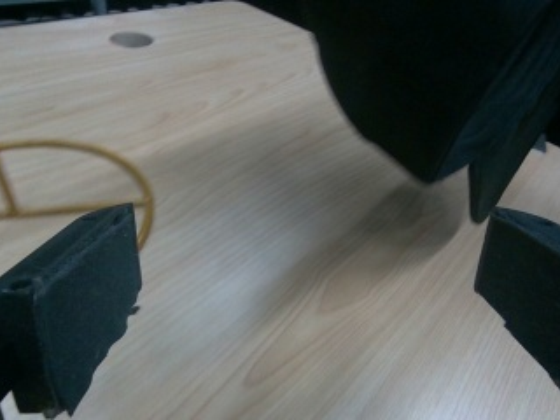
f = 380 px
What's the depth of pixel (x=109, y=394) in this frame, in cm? About 17cm
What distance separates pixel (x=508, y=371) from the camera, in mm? About 207mm
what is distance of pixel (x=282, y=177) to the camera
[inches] About 12in
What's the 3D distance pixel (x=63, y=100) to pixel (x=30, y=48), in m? About 0.12m
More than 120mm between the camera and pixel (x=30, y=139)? Yes
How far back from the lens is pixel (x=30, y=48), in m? About 0.40m
